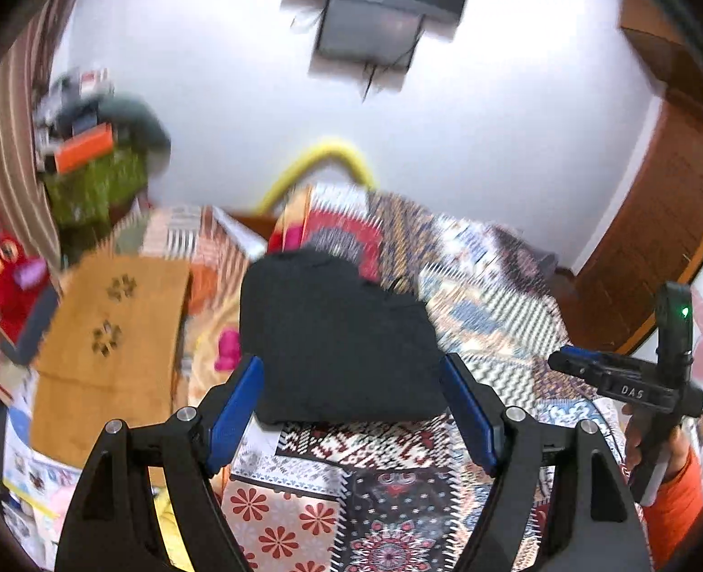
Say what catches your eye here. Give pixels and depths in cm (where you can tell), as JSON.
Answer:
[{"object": "patchwork bedspread", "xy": [488, 310], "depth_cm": 56.9}, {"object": "yellow curved tube", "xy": [327, 150], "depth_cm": 117.5}, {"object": "white wall", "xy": [442, 129], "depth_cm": 113.2}, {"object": "tan paw-print cloth", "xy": [111, 329]}, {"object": "folded black garment", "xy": [338, 342], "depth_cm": 32.7}]

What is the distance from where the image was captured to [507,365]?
41.8 centimetres

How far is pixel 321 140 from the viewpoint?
3.814 feet

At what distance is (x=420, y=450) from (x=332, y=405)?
139mm

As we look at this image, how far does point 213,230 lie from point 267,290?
508mm

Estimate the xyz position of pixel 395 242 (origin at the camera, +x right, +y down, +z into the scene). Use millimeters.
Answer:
(95, -95, 598)

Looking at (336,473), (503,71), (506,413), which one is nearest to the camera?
(506,413)

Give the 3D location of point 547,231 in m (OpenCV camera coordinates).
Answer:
(1.371, -0.378, 1.576)

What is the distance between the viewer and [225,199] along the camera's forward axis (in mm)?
1327

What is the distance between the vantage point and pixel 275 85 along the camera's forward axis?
94.5 cm

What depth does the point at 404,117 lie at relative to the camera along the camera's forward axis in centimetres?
109.2

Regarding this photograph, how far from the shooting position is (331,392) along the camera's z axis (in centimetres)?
28.1

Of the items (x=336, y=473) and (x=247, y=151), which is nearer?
(x=336, y=473)

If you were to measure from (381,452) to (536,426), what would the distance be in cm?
29.5

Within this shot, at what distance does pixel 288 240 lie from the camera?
52.8 centimetres

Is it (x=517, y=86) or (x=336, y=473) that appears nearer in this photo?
(x=336, y=473)

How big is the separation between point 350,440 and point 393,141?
1.249 metres

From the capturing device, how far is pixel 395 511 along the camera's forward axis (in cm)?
24.3
